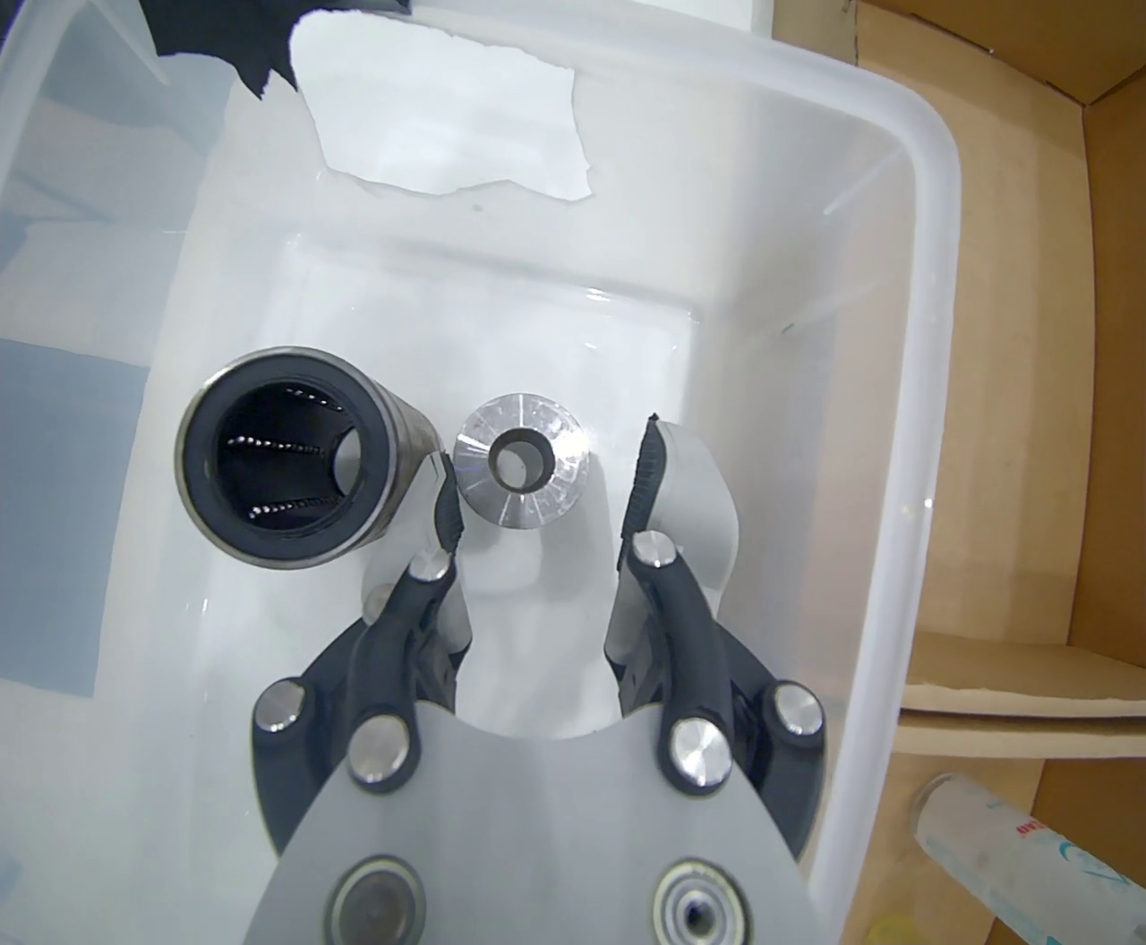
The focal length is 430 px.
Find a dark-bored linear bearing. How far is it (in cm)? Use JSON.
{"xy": [286, 455], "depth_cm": 12.5}
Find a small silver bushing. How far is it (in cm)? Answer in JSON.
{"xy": [518, 493], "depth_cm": 11.9}
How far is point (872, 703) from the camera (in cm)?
7.8
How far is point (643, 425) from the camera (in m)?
0.174
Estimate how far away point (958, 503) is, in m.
0.182
